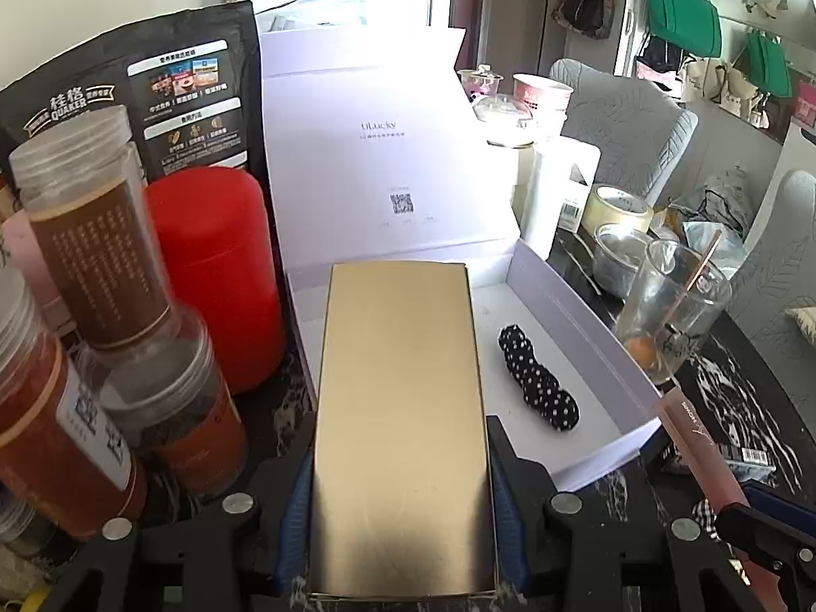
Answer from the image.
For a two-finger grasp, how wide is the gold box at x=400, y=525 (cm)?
4.3
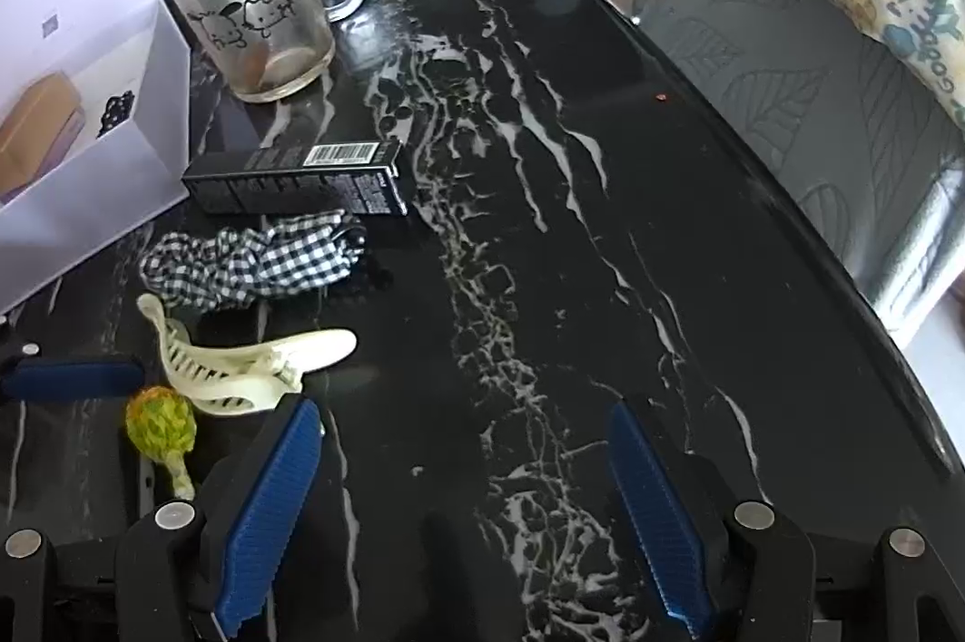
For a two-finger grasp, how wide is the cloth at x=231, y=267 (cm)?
2.7
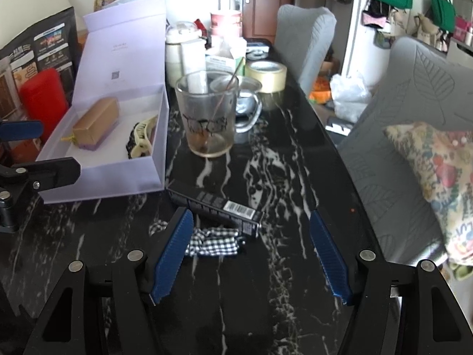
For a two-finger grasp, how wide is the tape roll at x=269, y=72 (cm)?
9.5
